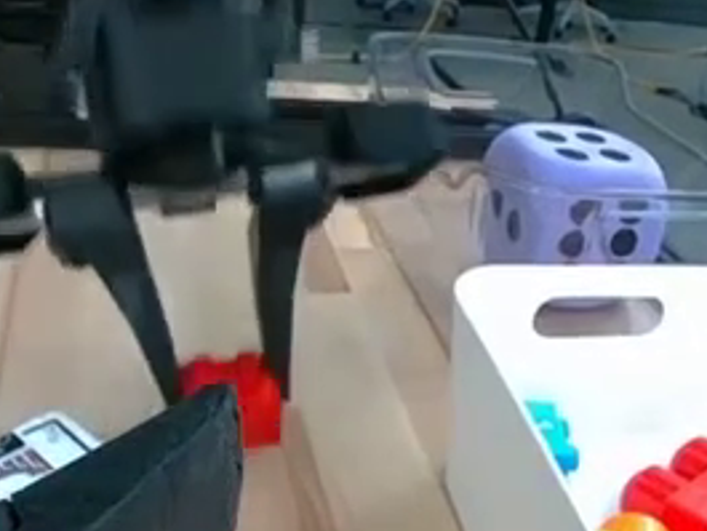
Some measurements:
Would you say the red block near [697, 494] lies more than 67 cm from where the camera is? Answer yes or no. No.
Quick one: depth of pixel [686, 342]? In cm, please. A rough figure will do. From the lens, pixel [686, 342] is about 35 cm away.
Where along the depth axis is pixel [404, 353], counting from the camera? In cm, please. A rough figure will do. Along the camera's viewing axis, pixel [404, 353] is 41 cm out.
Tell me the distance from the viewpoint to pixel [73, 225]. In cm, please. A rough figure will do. In camera coordinates, pixel [73, 225] has a depth of 29 cm.
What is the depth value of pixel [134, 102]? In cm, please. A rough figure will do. The distance from the camera to pixel [134, 102] is 27 cm.
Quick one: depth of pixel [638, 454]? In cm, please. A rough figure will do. Pixel [638, 454] sits 35 cm from the camera.
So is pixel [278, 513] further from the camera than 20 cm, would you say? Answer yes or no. Yes.
